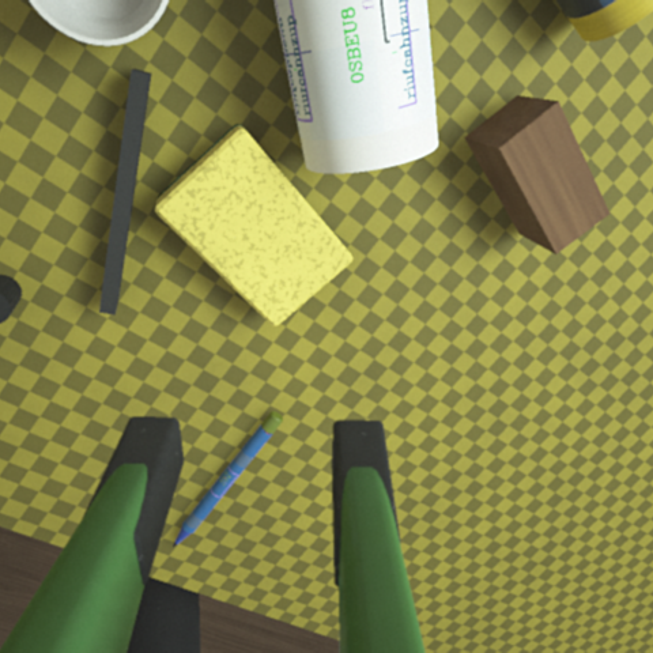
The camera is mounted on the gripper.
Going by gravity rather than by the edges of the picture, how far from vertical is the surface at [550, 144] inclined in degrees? 90 deg
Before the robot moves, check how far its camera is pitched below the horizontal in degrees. 61 deg
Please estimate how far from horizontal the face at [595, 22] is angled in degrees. 70 deg
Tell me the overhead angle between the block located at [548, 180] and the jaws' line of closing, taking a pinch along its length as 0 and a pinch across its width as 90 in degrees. 52 deg
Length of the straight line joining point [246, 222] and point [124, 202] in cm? 6.0 cm
